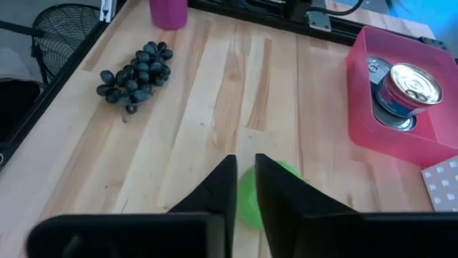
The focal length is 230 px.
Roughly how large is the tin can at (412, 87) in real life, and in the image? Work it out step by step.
Physical size ~ 9.1 cm
Edges: (393, 113), (426, 71)
Apparent size = sqrt((426 - 393)**2 + (113 - 71)**2) = 53 px
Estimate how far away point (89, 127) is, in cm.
32.0
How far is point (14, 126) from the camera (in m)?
0.302
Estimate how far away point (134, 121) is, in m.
0.337
